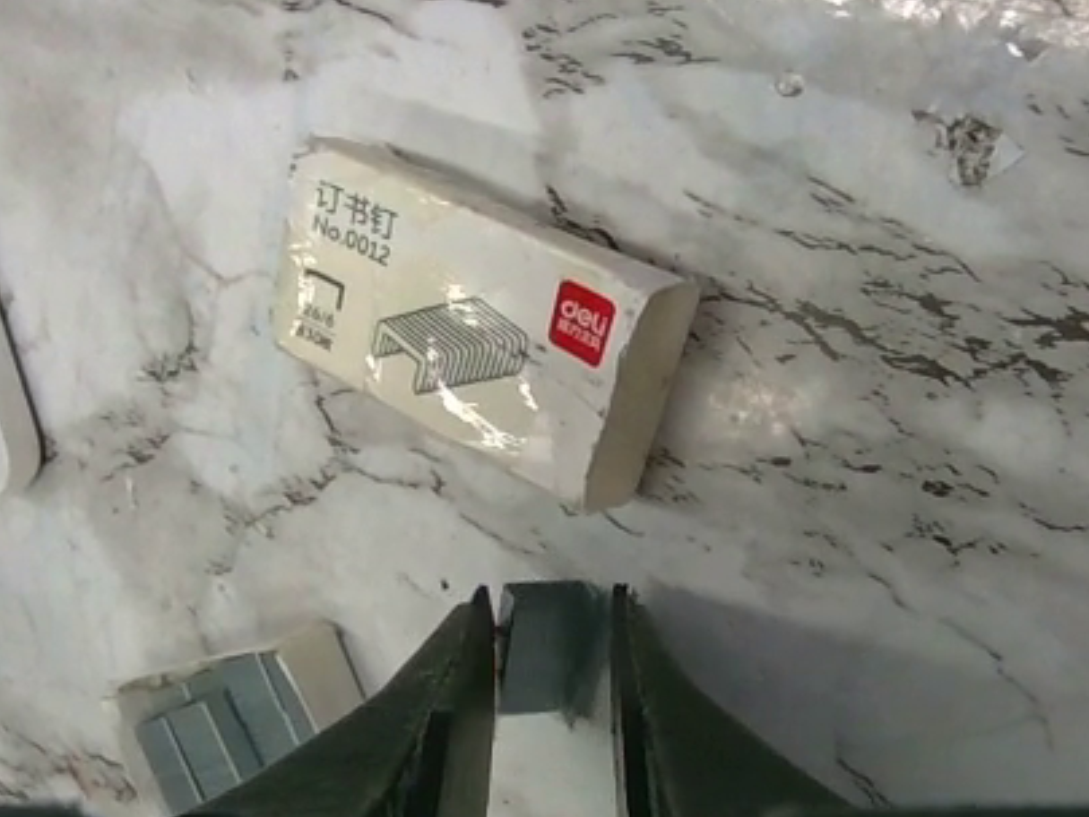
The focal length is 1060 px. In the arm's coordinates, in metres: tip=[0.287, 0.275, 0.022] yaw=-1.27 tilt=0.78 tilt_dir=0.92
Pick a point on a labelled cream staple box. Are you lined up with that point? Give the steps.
Labelled cream staple box: pixel (525, 339)
Spot straight below the gripper: (562, 625)
Gap right in the image ≈ 0.003 m
Gap up in the image ≈ 0.042 m
Image right, in the arm's axes = (cos(yaw), sin(yaw)) = (cos(-1.27), sin(-1.27)) = (0.296, -0.955)
Image up, in the arm's axes = (-sin(yaw), cos(yaw)) = (0.955, 0.296)
Move = gap right × image right + gap up × image up = 0.003 × (0.296, -0.955) + 0.042 × (0.955, 0.296) = (0.041, 0.010) m
Goal = tip + move = (0.287, 0.275) + (0.041, 0.010) = (0.328, 0.285) m
Length of the move = √(0.041² + 0.010²) = 0.042 m
Lined up (within 0.02 m)? 0.042 ≥ 0.02, so no
